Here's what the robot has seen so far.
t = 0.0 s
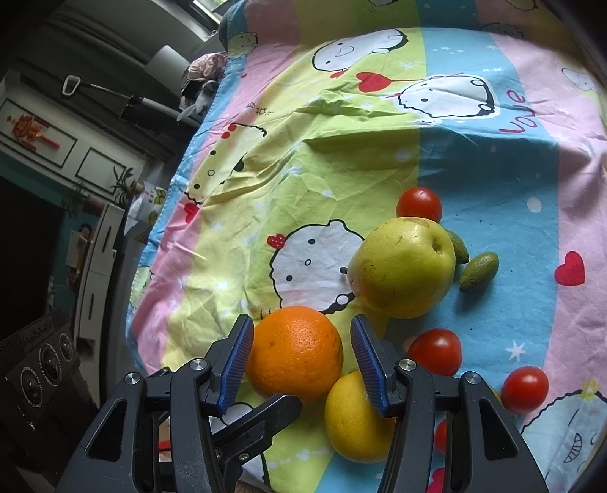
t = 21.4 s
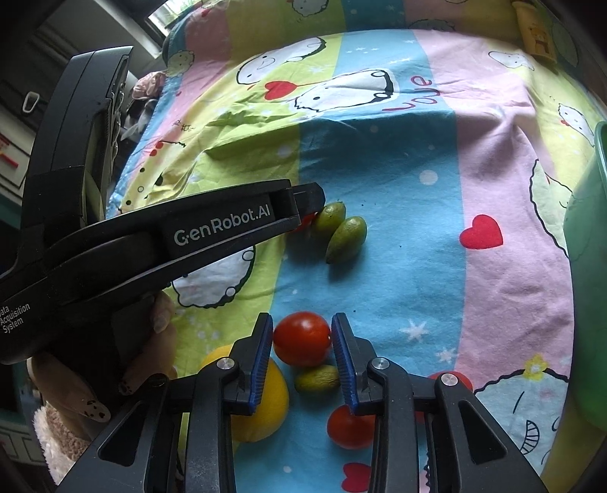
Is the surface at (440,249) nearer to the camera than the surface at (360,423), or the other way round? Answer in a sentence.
Measured from the camera, the closer of the surface at (360,423) and the surface at (440,249) is the surface at (360,423).
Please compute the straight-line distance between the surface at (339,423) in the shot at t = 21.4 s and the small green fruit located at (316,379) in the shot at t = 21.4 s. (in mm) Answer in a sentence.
A string stretched from the surface at (339,423) in the shot at t = 21.4 s to the small green fruit located at (316,379) in the shot at t = 21.4 s would measure 27 mm.
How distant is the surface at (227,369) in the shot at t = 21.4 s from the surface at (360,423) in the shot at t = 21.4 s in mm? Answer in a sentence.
The 3D distance between the surface at (360,423) in the shot at t = 21.4 s and the surface at (227,369) in the shot at t = 21.4 s comes to 64 mm.
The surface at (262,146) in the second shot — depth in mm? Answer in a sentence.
The image puts the surface at (262,146) in the second shot at a depth of 172 mm.
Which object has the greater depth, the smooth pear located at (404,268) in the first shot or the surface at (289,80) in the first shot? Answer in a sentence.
Of the smooth pear located at (404,268) in the first shot and the surface at (289,80) in the first shot, the one farther from the camera is the surface at (289,80) in the first shot.
